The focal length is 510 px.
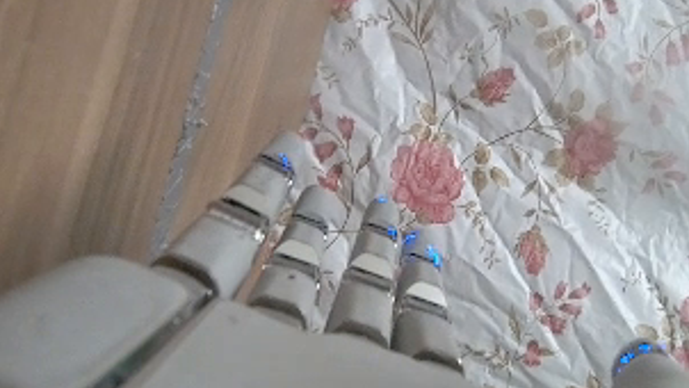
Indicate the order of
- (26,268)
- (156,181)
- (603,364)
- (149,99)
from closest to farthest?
(26,268) → (149,99) → (156,181) → (603,364)

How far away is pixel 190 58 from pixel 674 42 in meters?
0.50

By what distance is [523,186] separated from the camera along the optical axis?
522 mm

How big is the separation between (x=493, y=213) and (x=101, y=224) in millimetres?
393

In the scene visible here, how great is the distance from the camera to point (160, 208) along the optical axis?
269mm

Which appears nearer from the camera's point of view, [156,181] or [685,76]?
[156,181]

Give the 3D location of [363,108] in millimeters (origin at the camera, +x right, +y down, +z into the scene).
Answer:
(23, -81, 537)

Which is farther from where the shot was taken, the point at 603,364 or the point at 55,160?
the point at 603,364

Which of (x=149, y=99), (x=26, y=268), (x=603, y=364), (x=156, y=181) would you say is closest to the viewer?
(x=26, y=268)

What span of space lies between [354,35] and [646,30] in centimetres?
30.7

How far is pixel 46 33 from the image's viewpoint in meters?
0.17

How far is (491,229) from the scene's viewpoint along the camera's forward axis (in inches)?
20.38

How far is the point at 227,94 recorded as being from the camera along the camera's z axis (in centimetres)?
31.6

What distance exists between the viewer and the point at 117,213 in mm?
230

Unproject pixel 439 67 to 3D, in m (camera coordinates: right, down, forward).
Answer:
(0.103, -0.123, 0.538)

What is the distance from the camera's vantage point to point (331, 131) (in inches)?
21.11

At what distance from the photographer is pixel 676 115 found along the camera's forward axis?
1.635 ft

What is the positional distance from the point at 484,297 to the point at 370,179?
0.16m

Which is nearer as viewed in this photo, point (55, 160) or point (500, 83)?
point (55, 160)

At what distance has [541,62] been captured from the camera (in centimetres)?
51.6

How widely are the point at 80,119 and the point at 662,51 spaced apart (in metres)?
0.54

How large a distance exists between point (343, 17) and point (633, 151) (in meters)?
0.33

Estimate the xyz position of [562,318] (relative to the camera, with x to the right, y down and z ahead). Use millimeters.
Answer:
(226, 119, 499)
